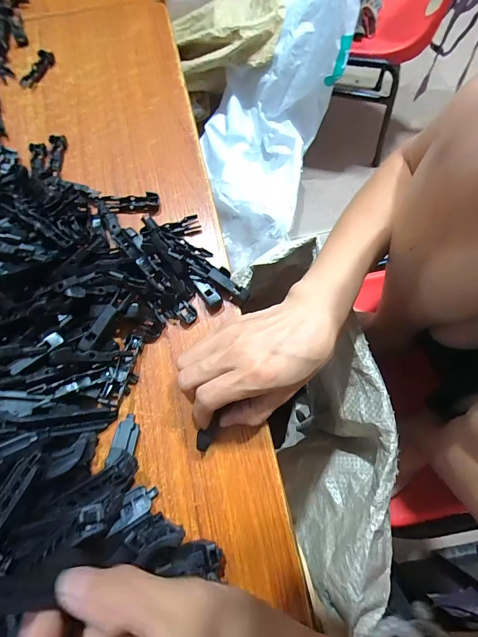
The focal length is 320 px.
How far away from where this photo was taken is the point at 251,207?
831 mm

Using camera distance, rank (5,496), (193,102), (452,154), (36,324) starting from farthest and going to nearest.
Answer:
(193,102) > (36,324) > (5,496) > (452,154)

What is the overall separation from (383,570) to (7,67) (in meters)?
0.625

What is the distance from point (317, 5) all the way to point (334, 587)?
3.483ft

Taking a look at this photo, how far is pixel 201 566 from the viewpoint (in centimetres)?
20.4

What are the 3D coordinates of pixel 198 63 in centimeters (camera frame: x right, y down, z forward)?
(-11.4, -72.8, 90.5)

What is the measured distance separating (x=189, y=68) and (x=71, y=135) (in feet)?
2.659

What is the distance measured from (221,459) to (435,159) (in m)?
0.233

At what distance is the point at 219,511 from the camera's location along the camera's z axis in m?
0.225

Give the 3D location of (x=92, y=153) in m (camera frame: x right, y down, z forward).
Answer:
(-0.151, -0.169, 0.325)

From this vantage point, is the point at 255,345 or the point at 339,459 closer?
the point at 255,345

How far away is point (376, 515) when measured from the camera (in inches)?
9.71

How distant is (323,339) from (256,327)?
0.155ft

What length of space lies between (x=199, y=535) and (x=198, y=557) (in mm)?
13

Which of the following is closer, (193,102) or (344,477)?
(344,477)

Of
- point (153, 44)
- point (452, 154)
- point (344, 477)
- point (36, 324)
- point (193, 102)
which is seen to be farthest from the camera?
point (193, 102)

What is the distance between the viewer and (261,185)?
91.0 cm

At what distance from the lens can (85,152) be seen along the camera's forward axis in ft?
1.071

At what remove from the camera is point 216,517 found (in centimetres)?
22.4

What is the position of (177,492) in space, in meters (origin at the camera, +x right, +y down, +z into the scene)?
(-0.045, 0.127, 0.230)

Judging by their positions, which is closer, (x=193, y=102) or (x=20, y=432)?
(x=20, y=432)

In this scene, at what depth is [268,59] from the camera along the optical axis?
2.910 feet

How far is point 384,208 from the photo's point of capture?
278 mm
